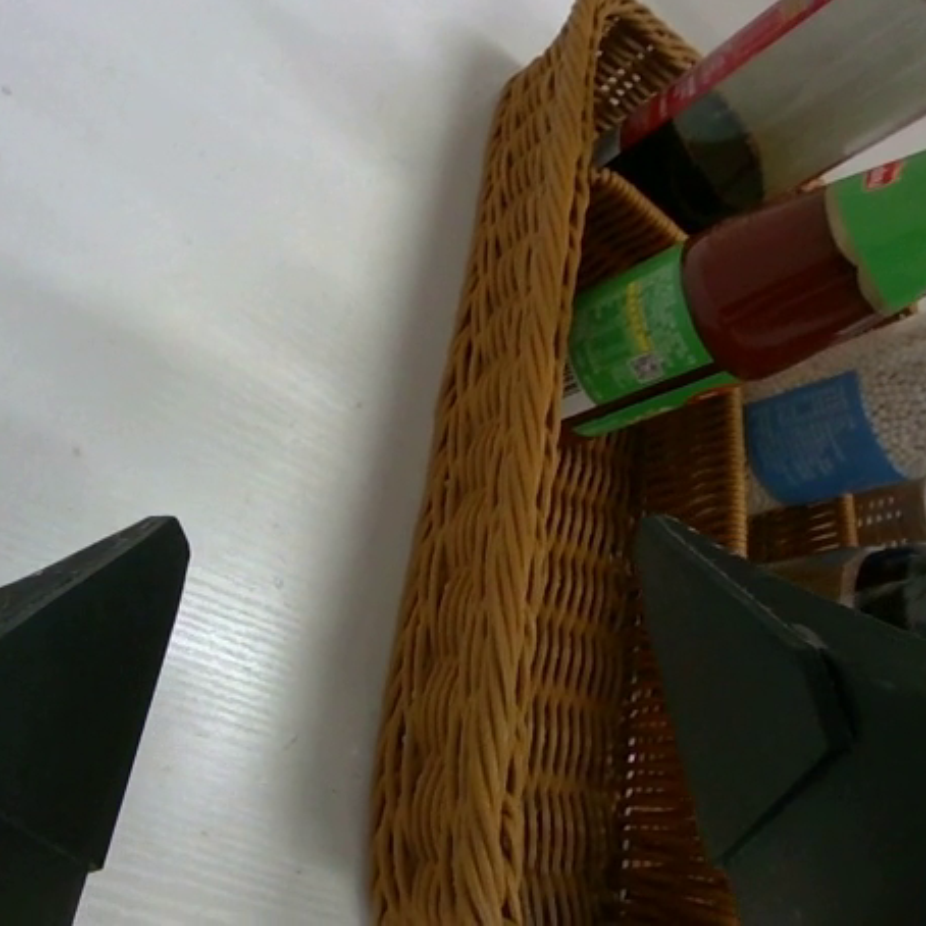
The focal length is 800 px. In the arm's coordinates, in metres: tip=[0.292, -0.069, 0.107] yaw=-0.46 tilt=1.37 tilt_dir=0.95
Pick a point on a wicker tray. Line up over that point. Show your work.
Wicker tray: at (498, 590)
Going straight down, the gripper lands at: (199, 622)
Gap right in the image ≈ 0.053 m
Gap up in the image ≈ 0.005 m
Image right, in the arm's axes = (cos(yaw), sin(yaw)) = (cos(-0.46), sin(-0.46)) = (0.896, -0.444)
Image up, in the arm's axes = (-sin(yaw), cos(yaw)) = (0.444, 0.896)
Move = gap right × image right + gap up × image up = 0.053 × (0.896, -0.444) + 0.005 × (0.444, 0.896) = (0.050, -0.019) m
Target = tip + move = (0.292, -0.069) + (0.050, -0.019) = (0.342, -0.088) m
Length of the move = √(0.050² + (-0.019)²) = 0.053 m
Lined up before moving (within 0.02 m)? 0.053 ≥ 0.02, so no
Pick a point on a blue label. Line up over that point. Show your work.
Blue label: at (810, 441)
Going straight down, the gripper lands at: (199, 622)
Gap right in the image ≈ 0.202 m
Gap up in the image ≈ 0.082 m
Image right, in the arm's axes = (cos(yaw), sin(yaw)) = (cos(-0.46), sin(-0.46)) = (0.896, -0.444)
Image up, in the arm's axes = (-sin(yaw), cos(yaw)) = (0.444, 0.896)
Move = gap right × image right + gap up × image up = 0.202 × (0.896, -0.444) + 0.082 × (0.444, 0.896) = (0.217, -0.016) m
Target = tip + move = (0.292, -0.069) + (0.217, -0.016) = (0.509, -0.085) m
Length of the move = √(0.217² + (-0.016)²) = 0.218 m
Lined up before moving (within 0.02 m)? 0.218 ≥ 0.02, so no
